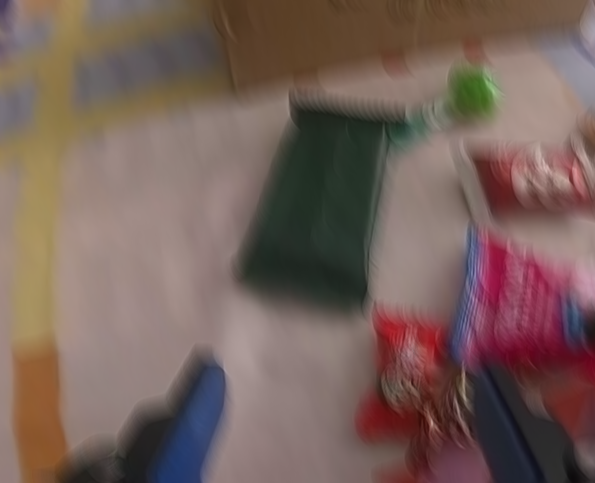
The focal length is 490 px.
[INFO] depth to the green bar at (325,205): 193 mm.
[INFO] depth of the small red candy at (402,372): 151 mm.
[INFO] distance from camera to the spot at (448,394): 149 mm.
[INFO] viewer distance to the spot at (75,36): 306 mm.
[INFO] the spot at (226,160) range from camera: 224 mm.
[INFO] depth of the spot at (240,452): 155 mm.
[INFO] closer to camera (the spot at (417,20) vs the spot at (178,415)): The spot at (178,415).
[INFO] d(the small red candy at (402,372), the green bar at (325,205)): 74 mm.
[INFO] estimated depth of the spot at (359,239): 184 mm.
